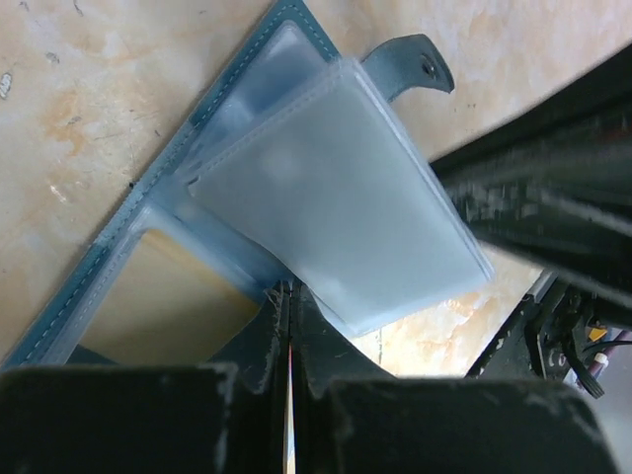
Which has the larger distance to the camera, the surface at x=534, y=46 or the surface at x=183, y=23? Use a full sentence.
Of the surface at x=534, y=46 and the surface at x=183, y=23, the more remote from the camera is the surface at x=534, y=46.
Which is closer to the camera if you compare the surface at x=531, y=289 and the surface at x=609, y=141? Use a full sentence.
Checking the surface at x=531, y=289 against the surface at x=609, y=141, the one with less depth is the surface at x=609, y=141.
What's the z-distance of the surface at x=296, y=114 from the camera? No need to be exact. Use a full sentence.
The camera sees the surface at x=296, y=114 at a depth of 10 cm.
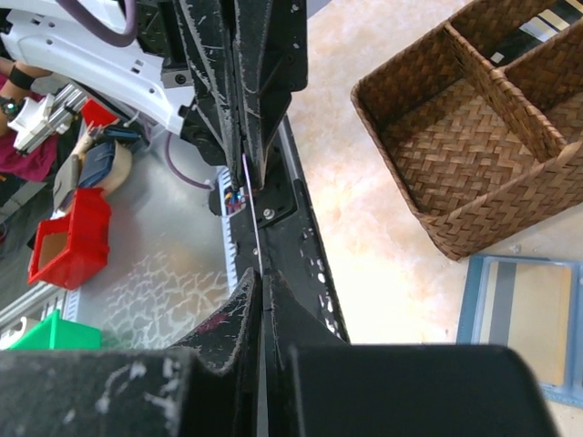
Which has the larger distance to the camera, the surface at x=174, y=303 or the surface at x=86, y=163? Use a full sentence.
Of the surface at x=174, y=303 and the surface at x=86, y=163, the more remote from the camera is the surface at x=86, y=163.
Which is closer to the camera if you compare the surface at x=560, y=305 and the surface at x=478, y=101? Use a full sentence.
Checking the surface at x=560, y=305 against the surface at x=478, y=101, the one with less depth is the surface at x=560, y=305.
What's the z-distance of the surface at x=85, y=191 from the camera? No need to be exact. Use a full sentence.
The camera sees the surface at x=85, y=191 at a depth of 71 cm.
